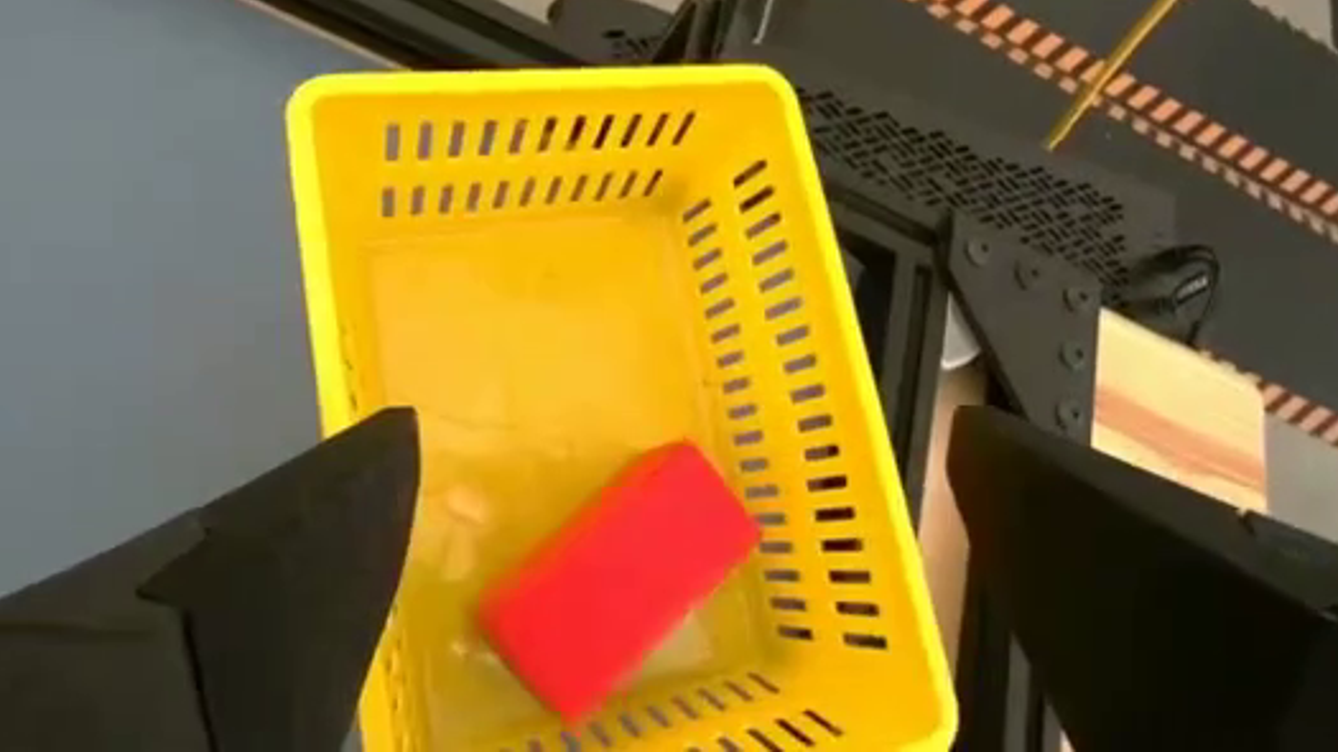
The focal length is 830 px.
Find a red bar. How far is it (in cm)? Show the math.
Position in the image: (620, 577)
Edge pixels: (512, 670), (727, 486)
Apparent size = sqrt((727 - 512)^2 + (670 - 486)^2) = 283 px
True size: about 6.3 cm
Distance = focal length * true size / apparent size = 830 * 6.3 / 283 = 18.5 cm
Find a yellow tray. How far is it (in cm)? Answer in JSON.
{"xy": [600, 401], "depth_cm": 21.8}
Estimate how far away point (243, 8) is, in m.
0.220
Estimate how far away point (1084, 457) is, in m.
0.086
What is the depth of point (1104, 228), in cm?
75.9
